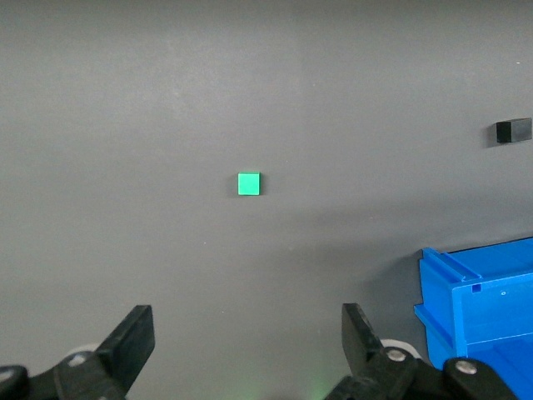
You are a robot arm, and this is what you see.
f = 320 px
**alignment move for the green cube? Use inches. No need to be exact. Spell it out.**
left one inch, up two inches

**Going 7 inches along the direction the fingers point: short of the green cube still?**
yes

